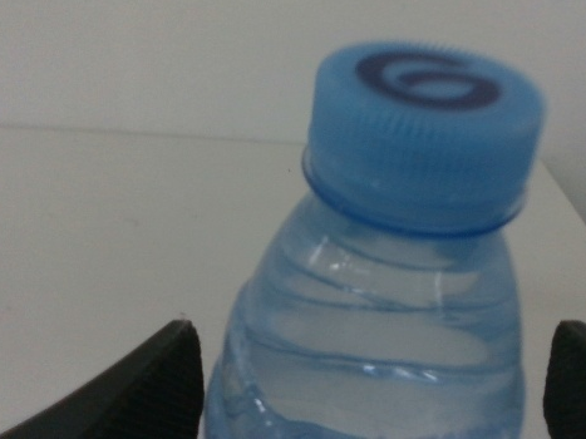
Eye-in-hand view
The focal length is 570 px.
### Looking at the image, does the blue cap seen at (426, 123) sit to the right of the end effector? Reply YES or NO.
YES.

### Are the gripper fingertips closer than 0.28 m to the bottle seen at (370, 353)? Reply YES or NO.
YES.

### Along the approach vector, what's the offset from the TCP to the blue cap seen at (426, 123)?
The blue cap seen at (426, 123): 10.5 in.

